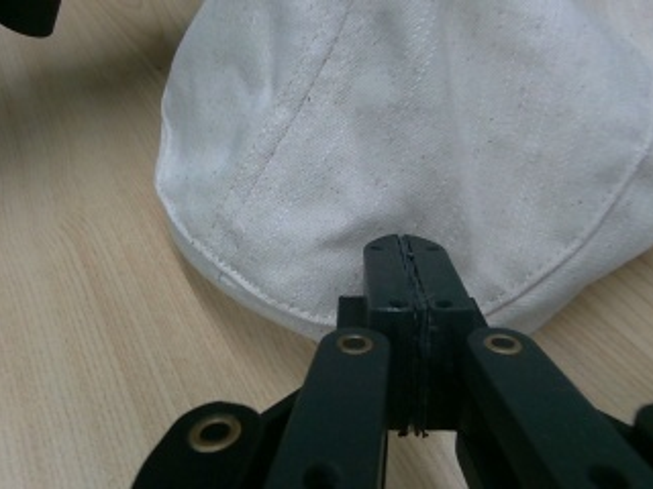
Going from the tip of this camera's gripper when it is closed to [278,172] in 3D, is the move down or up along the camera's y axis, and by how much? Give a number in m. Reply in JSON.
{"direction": "up", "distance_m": 0.022}

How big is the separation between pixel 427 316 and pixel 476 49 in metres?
0.07

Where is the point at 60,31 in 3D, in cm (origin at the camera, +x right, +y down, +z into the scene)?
(-15.2, -12.2, 26.5)

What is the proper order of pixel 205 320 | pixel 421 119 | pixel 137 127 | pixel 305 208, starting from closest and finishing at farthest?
pixel 305 208, pixel 421 119, pixel 205 320, pixel 137 127

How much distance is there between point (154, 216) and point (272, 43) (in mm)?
83

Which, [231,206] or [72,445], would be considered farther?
[72,445]

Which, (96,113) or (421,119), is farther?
(96,113)

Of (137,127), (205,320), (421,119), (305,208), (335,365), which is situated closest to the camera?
(335,365)

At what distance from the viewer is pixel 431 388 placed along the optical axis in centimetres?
7.4

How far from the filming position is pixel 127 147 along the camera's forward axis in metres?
0.20

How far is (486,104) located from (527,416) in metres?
0.07

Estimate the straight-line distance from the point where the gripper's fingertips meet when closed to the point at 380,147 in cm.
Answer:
3.3

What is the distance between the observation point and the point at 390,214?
4.24 inches

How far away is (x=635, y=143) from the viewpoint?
0.11 metres

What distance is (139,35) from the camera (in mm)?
252

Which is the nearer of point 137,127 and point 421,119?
point 421,119

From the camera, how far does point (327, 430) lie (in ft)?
0.17

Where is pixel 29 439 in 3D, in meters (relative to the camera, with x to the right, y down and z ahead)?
(-0.083, 0.055, 0.132)

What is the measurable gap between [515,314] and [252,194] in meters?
0.07

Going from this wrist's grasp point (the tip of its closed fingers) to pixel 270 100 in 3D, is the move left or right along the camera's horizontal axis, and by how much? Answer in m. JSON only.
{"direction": "left", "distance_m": 0.033}

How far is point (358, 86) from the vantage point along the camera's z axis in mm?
117

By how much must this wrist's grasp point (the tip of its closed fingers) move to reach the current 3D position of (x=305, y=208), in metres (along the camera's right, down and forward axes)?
(-0.022, -0.014, -0.015)

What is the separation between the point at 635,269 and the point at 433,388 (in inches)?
3.91

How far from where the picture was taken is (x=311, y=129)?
0.12 meters

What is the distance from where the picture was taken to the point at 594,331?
123 millimetres

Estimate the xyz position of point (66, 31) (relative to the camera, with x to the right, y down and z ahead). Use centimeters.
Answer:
(-14.8, -12.2, 26.4)

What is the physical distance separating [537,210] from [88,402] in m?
0.14
